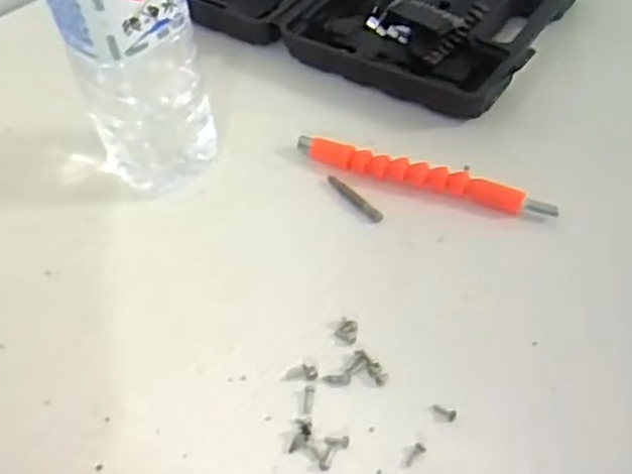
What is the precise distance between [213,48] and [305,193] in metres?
0.165

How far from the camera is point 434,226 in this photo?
1.422ft

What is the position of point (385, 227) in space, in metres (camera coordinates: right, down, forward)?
(0.042, -0.006, 0.436)

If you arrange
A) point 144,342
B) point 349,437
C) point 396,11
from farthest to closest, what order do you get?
point 396,11 > point 144,342 > point 349,437

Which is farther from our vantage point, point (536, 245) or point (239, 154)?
point (239, 154)

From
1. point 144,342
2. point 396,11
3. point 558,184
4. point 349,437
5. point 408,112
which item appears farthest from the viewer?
point 396,11

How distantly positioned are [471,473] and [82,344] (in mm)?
213

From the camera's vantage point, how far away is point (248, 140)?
49.3cm

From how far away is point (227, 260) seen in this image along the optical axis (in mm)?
433

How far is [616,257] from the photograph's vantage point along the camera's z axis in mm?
407

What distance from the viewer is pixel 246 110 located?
0.512 meters

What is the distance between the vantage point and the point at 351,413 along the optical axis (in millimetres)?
360

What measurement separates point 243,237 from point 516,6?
0.903 feet

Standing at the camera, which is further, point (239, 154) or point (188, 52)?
point (239, 154)

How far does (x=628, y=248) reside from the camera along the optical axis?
0.408m

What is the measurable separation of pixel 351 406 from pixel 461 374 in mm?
58

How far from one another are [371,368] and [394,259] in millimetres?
74

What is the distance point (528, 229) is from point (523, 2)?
7.96 inches

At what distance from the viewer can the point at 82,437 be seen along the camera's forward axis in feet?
1.196

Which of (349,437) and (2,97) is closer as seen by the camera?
(349,437)

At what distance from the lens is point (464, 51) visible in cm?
52.3

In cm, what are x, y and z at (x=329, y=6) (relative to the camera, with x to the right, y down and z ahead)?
(1.0, -17.7, 56.4)

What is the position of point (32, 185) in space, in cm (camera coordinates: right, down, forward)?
(-18.2, -3.3, 48.2)
